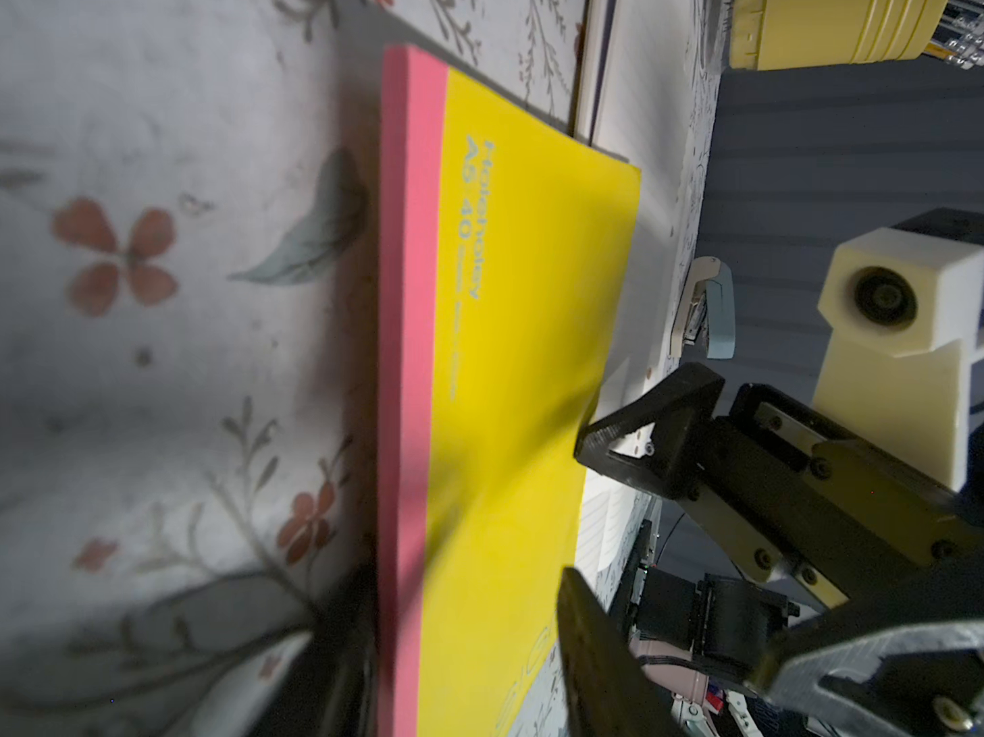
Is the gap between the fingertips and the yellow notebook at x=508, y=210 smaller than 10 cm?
Yes.

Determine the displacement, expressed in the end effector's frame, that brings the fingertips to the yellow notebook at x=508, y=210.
Right: 0.9 cm, then up: 6.6 cm, then forward: 3.6 cm.

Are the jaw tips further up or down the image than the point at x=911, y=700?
Up.

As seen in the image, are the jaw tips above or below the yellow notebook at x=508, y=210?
Below.

